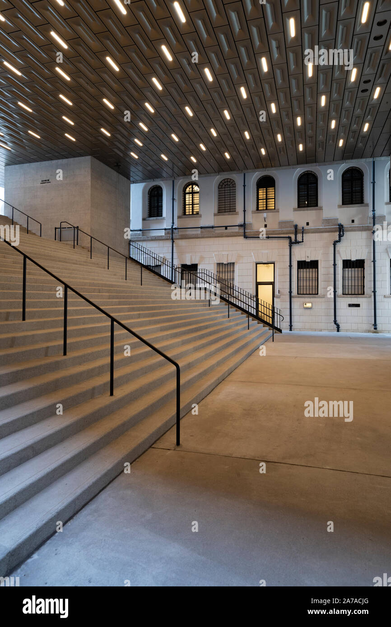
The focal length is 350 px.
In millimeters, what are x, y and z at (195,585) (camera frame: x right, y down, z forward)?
(-1, 1584, 2027)

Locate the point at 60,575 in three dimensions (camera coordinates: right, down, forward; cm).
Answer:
(-81, 157, 209)

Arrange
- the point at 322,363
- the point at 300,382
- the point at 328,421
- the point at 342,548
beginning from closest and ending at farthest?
the point at 342,548 → the point at 328,421 → the point at 300,382 → the point at 322,363

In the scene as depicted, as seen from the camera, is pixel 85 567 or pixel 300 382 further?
pixel 300 382

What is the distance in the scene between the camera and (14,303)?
16.9 ft

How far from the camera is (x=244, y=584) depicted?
79.7 inches

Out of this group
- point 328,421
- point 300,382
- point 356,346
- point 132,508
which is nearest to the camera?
point 132,508

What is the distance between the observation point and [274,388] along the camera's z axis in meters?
6.38

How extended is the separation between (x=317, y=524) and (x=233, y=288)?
51.2 ft

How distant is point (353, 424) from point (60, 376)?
3782mm

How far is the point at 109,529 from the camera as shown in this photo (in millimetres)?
2494

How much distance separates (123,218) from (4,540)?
17021mm

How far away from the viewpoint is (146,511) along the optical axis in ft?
8.87

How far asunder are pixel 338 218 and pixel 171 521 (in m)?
16.9

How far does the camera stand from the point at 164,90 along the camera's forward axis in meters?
10.5

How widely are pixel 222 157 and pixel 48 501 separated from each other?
15822 millimetres

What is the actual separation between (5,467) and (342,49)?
11.4 meters

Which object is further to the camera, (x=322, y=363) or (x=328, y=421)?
(x=322, y=363)

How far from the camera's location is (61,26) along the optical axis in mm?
8055

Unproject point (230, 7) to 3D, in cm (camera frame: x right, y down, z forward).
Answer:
(76, -670, 761)

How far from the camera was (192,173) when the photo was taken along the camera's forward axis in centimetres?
1812

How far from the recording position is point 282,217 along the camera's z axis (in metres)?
17.4
